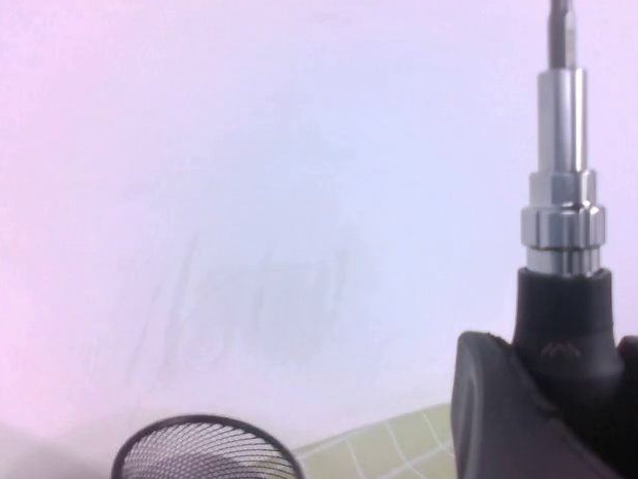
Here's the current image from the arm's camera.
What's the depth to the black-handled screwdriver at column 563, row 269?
116 millimeters.
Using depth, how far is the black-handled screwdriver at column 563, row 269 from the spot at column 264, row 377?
324 millimeters.
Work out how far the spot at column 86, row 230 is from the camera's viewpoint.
304 millimeters.
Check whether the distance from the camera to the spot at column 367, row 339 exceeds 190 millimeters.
Yes.
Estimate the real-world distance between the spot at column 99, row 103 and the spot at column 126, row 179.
38 millimeters.
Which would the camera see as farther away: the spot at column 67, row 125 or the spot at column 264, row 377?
The spot at column 264, row 377.
